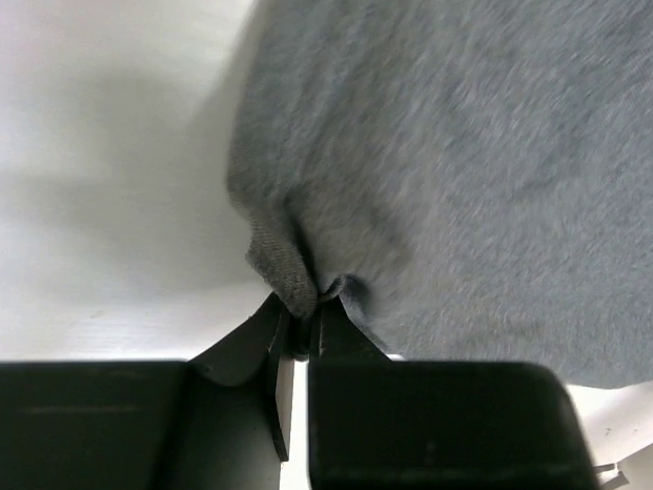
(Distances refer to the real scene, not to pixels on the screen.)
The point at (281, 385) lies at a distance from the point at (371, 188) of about 7.4 centimetres.
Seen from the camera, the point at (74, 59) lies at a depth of 9.1 centimetres.
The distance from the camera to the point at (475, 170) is 14.6 centimetres.
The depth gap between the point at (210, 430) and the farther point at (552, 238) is 13.5 centimetres.
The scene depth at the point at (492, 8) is 10.8 centimetres.
